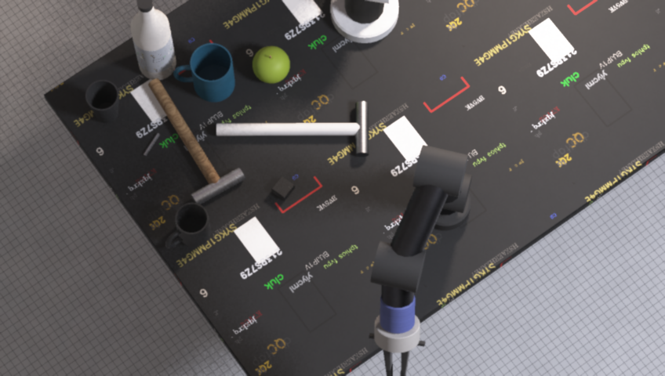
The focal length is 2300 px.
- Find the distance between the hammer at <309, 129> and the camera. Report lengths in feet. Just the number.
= 15
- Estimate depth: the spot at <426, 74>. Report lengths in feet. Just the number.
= 15
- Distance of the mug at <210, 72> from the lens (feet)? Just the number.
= 15
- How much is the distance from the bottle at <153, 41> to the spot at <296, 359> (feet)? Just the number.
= 2
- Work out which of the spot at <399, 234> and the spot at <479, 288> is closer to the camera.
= spot at <399, 234>
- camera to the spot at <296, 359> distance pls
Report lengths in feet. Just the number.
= 15
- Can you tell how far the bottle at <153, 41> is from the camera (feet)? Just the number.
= 15
